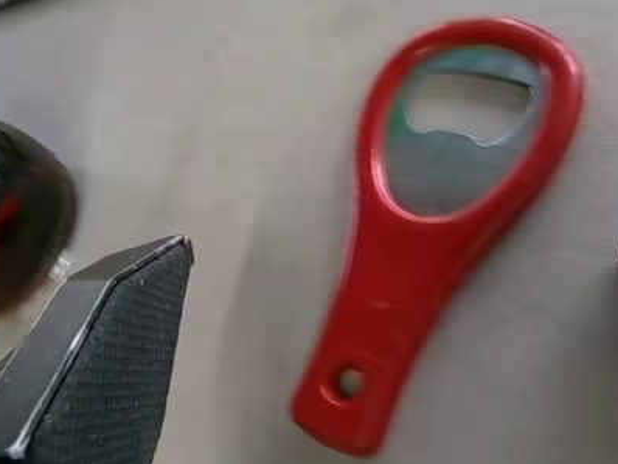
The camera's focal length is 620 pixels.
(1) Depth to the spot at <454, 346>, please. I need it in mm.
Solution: 104 millimeters
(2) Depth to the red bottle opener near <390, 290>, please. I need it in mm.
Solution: 105 millimeters
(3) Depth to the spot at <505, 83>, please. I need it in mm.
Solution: 111 millimeters
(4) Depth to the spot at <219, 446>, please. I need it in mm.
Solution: 119 millimeters
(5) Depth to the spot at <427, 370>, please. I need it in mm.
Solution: 104 millimeters
